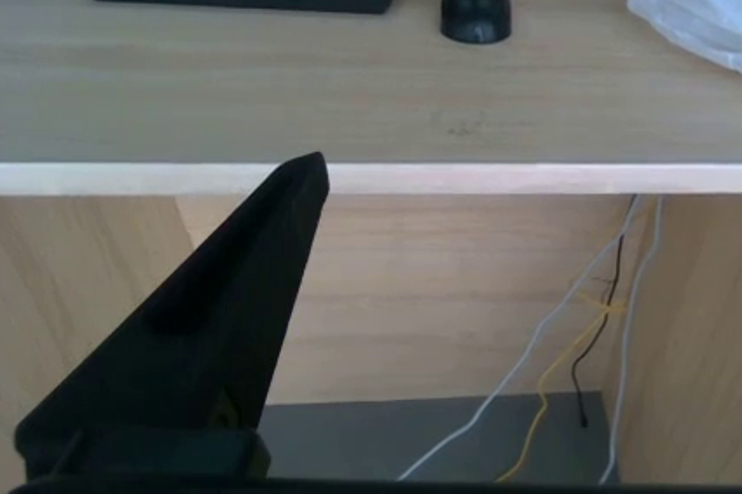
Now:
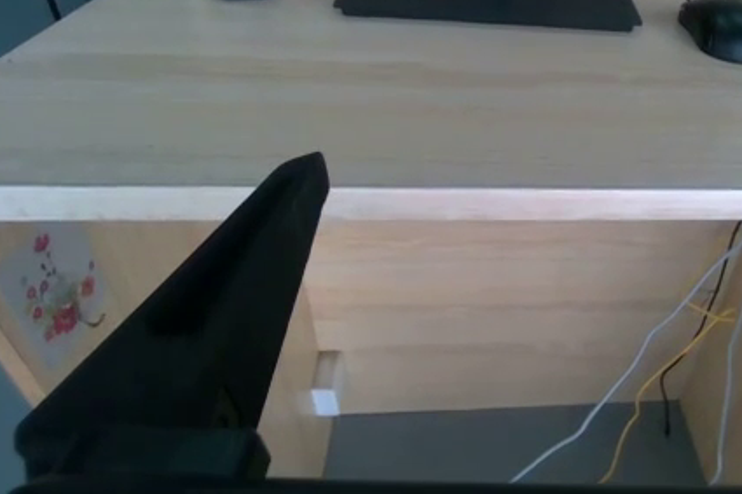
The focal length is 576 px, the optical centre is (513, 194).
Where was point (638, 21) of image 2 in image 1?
[390, 4]
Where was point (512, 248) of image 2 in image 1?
[399, 238]
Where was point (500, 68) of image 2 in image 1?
[208, 50]
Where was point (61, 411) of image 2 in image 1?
on the gripper
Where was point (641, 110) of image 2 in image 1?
[317, 89]
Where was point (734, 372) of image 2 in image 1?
[630, 363]
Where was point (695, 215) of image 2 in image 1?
hidden
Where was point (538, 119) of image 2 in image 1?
[198, 98]
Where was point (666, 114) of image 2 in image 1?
[339, 93]
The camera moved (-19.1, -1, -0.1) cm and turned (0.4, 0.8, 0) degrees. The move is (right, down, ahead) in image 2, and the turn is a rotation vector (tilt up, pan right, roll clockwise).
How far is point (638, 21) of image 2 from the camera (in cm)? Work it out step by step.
In image 1: (390, 4)
Lens distortion: small
With the camera's turn undone = (390, 4) rotated by (-0.4, -0.8, 0) degrees = (382, 8)
Disparity in x = 382 - 638 = -256 px
Pixels from centre = 382 - 513 = -131 px
Depth = (focal length * move right - pixels from centre * move ahead) / disparity = (576 * (-19.1) - (-131) * (-0.1)) / (-256) = (-11001.6 - 13.1) / (-256) = -11014.7 / (-256) = 43.0 cm
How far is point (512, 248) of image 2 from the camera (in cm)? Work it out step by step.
In image 1: (399, 238)
Lens distortion: small
With the camera's turn undone = (399, 238) rotated by (-0.4, -0.8, 0) degrees = (391, 242)
Disparity in x = 391 - 512 = -121 px
Pixels from centre = 391 - 513 = -122 px
Depth = (focal length * move right - pixels from centre * move ahead) / disparity = (576 * (-19.1) - (-122) * (-0.1)) / (-121) = (-11001.6 - 12.2) / (-121) = -11013.8 / (-121) = 91.0 cm
